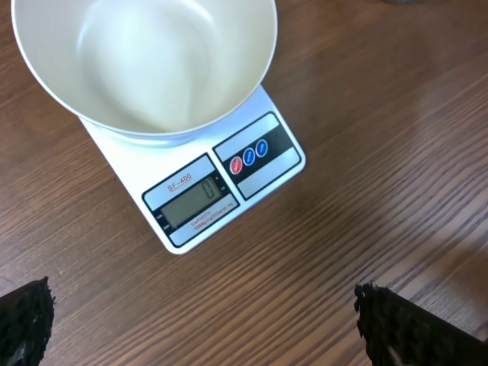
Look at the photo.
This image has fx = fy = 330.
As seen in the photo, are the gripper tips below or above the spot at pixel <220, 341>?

Above.

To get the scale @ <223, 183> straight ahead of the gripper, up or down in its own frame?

Down.

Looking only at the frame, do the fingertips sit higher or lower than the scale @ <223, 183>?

Lower.

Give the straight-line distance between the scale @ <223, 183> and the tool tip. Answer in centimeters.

19.7 centimeters.

